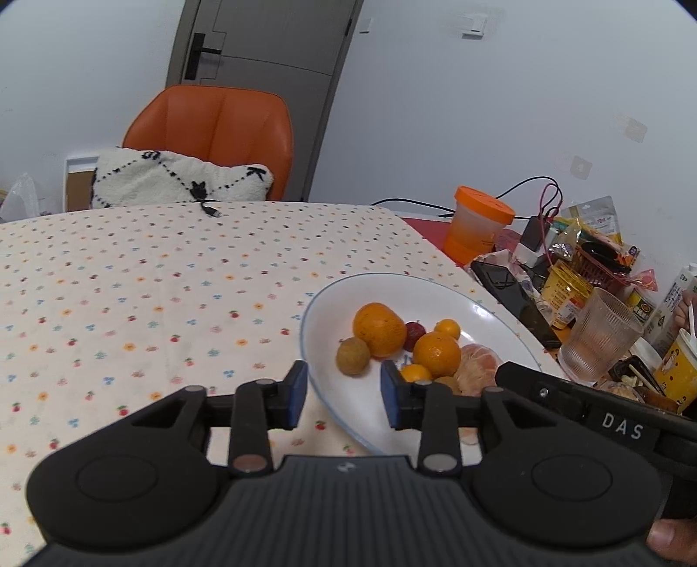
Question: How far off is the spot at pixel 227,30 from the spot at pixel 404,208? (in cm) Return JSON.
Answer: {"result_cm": 118.4}

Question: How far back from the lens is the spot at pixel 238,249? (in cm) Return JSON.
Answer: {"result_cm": 34.4}

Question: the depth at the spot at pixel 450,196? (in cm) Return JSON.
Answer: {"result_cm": 103.3}

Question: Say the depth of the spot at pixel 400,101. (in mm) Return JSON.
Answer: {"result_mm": 1149}

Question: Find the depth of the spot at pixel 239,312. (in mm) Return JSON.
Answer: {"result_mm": 263}

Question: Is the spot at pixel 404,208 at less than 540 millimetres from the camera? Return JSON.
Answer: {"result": false}

